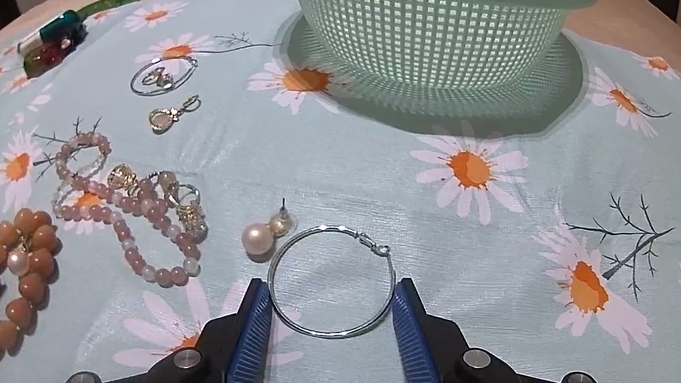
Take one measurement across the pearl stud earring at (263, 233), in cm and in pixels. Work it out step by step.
Actual size ≈ 2.3 cm
Endpoints: (245, 251), (287, 210)
Size in the image = √((287 - 245)² + (251 - 210)²) = 59 px
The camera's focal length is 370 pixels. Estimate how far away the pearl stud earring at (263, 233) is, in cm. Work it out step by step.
Depth = focal length × actual size / size in the image = 370 × 2.3 / 59 = 14.4 cm
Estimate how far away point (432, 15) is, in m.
0.131
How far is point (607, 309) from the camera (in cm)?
10.6
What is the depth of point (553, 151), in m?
0.153
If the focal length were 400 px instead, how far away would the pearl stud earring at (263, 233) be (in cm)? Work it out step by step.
Depth = focal length × actual size / size in the image = 400 × 2.3 / 59 = 15.6 cm
